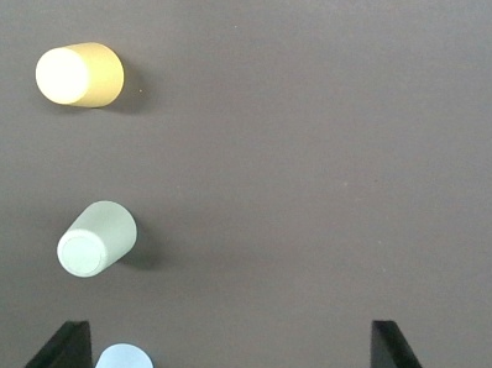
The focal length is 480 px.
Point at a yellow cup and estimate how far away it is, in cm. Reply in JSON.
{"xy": [74, 74], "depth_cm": 47.9}
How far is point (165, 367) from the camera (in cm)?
64.4
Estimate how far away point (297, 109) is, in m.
0.56
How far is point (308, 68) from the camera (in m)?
0.55
